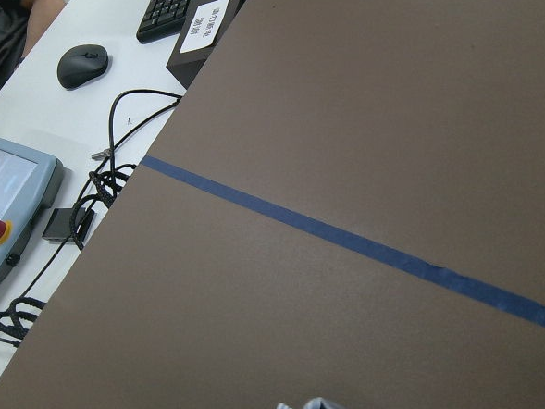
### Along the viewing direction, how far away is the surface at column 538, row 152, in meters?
That's 0.232 meters.

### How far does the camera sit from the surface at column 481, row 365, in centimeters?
19.8 centimeters, roughly.

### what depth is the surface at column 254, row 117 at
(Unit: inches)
Maybe 13.7 inches.

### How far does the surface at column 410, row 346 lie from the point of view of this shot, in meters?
It's about 0.216 meters away.

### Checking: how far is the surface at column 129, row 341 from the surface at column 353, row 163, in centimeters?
Around 19.7 centimeters, point to point.

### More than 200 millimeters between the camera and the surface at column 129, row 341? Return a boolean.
True

